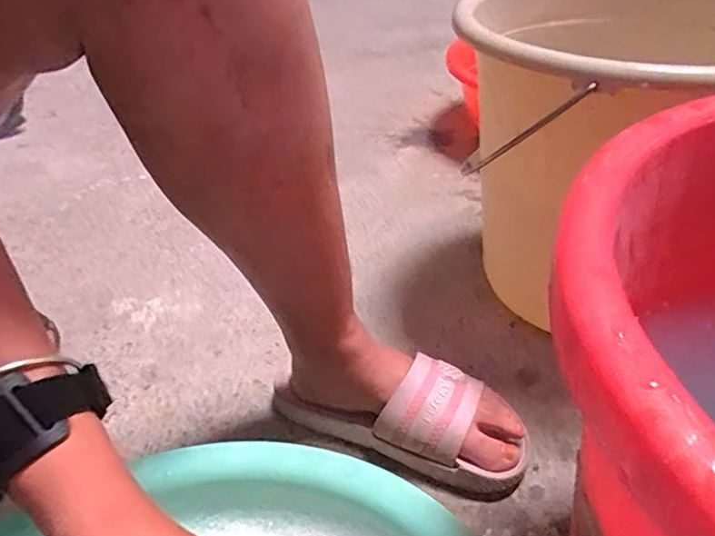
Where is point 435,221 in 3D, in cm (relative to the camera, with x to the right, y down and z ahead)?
(10.8, -6.2, 75.3)

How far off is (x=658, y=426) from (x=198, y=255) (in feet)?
2.217

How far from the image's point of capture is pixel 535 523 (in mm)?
411

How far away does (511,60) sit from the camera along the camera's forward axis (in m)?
0.403

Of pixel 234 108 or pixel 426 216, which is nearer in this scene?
pixel 234 108

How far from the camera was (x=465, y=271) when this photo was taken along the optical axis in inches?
26.13

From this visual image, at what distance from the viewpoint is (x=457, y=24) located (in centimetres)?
47.8

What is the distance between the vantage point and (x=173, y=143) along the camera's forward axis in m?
0.293

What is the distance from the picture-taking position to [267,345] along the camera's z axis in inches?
23.75

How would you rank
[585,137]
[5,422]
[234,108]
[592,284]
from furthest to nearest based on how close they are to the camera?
[585,137], [234,108], [5,422], [592,284]

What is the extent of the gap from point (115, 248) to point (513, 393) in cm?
55.6

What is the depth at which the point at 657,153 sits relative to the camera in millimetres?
252

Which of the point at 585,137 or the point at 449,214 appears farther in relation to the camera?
the point at 449,214

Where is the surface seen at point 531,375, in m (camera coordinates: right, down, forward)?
(0.174, 0.108, 0.529)

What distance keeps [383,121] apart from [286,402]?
0.663 metres

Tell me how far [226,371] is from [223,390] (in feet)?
0.088

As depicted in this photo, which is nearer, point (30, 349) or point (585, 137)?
point (30, 349)

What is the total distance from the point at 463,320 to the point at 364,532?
327 millimetres

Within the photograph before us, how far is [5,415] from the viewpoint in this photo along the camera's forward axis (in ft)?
0.819

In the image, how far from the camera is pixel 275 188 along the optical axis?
32.0 cm

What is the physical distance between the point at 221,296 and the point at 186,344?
8.4 cm

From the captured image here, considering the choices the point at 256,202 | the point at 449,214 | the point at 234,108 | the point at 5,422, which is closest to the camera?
the point at 5,422

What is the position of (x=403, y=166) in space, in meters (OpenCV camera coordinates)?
(0.078, -0.159, 0.900)
